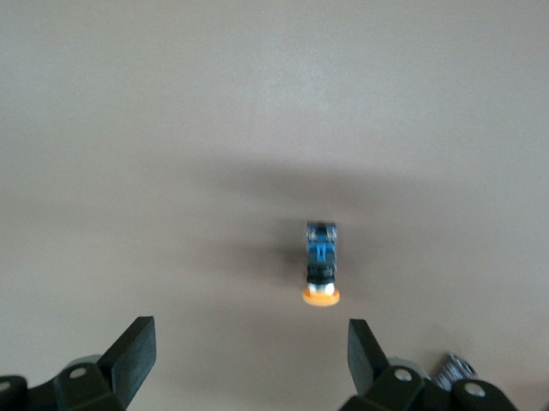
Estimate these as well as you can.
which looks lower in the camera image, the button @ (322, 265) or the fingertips the fingertips
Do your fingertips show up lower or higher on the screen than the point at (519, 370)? higher
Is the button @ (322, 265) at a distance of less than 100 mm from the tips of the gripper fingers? no
